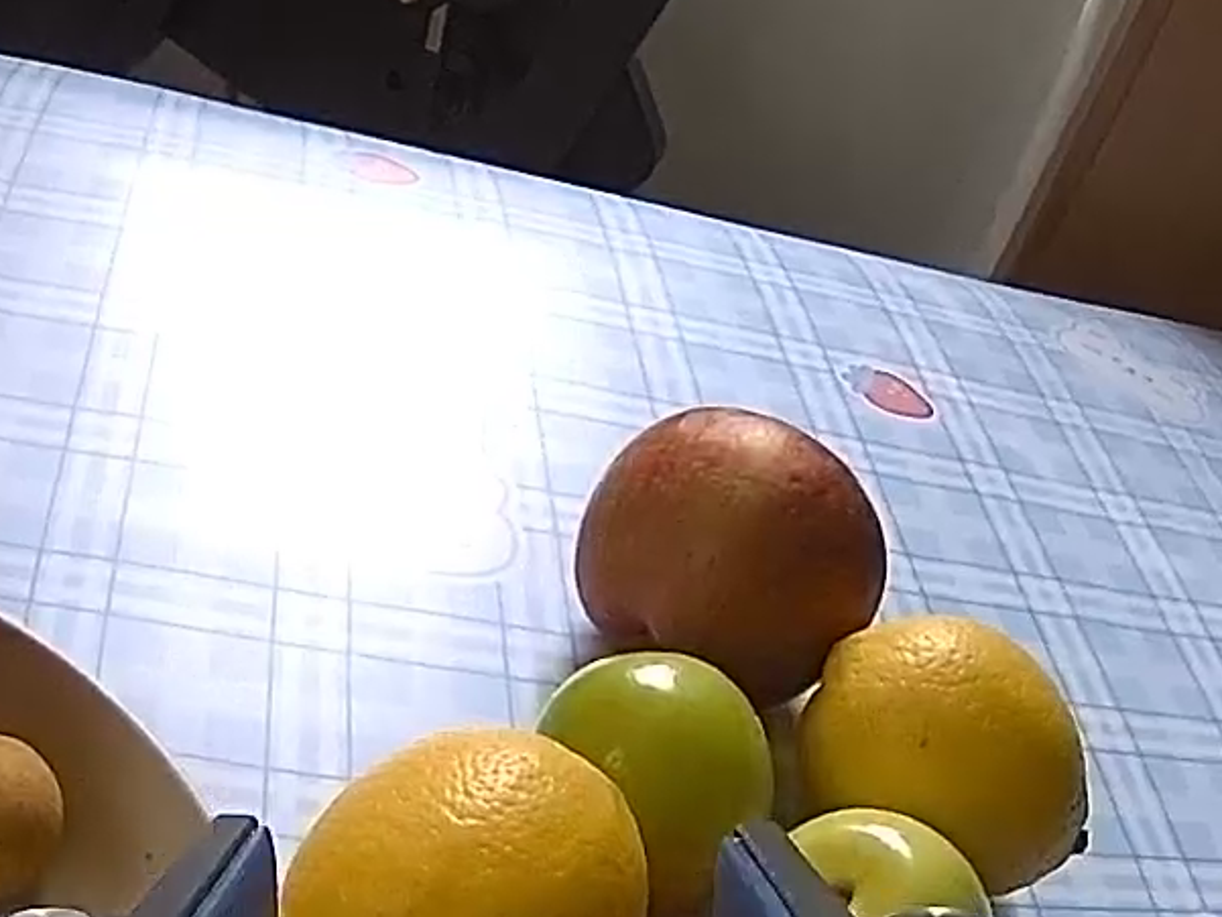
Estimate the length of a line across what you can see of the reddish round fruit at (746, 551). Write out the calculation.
True span ≈ 6.6 cm
Opposite edges: (596, 488), (877, 607)
Apparent span = sqrt((877 - 596)^2 + (607 - 488)^2) = 305 px
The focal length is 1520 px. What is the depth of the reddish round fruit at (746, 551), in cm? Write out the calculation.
Depth = focal length * true span / apparent span = 1520 * 6.6 / 305 = 32.9 cm
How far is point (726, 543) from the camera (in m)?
0.31
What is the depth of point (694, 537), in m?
0.31
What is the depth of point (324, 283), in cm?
43.3
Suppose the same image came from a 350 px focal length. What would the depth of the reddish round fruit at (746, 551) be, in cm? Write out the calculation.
Depth = focal length * true span / apparent span = 350 * 6.6 / 305 = 7.6 cm
